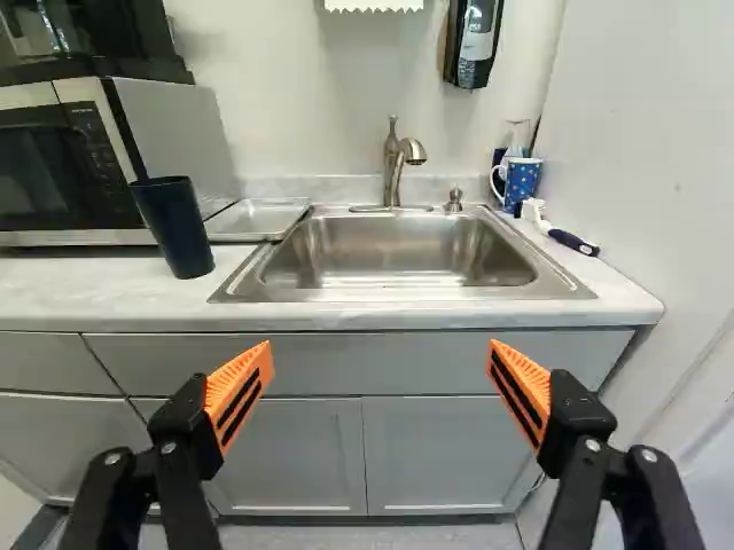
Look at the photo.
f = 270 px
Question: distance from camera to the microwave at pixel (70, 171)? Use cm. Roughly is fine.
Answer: 50 cm

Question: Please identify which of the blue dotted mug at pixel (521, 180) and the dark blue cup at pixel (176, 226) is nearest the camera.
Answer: The dark blue cup

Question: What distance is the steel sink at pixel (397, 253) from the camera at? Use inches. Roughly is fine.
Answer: 34 in

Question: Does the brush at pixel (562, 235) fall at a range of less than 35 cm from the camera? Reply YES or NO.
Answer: NO

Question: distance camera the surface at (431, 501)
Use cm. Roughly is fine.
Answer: 77 cm

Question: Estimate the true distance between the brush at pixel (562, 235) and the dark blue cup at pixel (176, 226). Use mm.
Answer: 777 mm

